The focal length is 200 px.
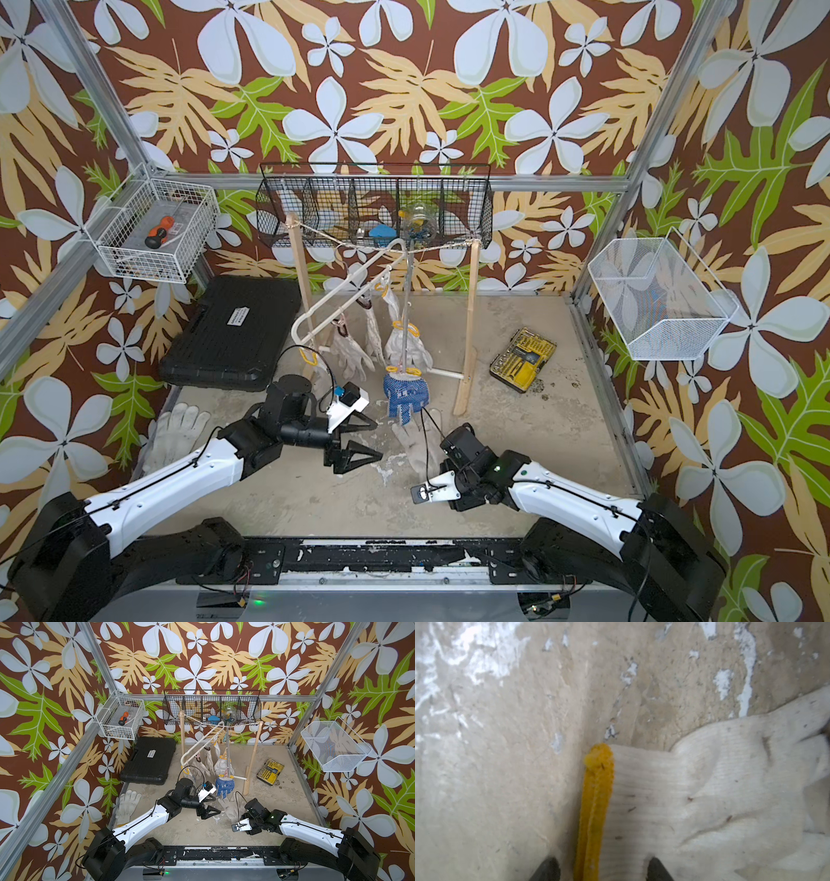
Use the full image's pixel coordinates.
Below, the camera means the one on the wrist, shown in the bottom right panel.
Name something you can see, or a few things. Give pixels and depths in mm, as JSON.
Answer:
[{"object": "worktop", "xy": [470, 794], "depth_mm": 76}, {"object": "white glove", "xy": [700, 800], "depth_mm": 116}]

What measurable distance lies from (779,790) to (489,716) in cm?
16.6

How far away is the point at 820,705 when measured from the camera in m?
0.151

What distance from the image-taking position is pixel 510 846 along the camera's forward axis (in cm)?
8.4

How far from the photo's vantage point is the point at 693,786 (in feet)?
0.373

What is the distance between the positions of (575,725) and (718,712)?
0.272 ft

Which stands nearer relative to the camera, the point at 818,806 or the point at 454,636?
the point at 454,636

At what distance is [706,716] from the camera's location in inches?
4.67

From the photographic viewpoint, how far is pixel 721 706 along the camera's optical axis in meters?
0.122

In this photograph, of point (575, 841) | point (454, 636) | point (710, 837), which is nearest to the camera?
point (454, 636)

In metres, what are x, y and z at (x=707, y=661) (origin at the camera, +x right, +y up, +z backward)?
(0.045, 0.045, -0.114)

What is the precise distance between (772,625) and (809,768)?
0.090 metres

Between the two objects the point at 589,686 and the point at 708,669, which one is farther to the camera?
the point at 708,669

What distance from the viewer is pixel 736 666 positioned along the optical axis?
0.122m

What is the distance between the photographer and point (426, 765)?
0.069m

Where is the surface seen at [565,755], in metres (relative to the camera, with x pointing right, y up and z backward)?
(-0.027, -0.002, -0.090)

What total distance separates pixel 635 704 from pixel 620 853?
69 mm

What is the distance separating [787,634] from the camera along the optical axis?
0.137m
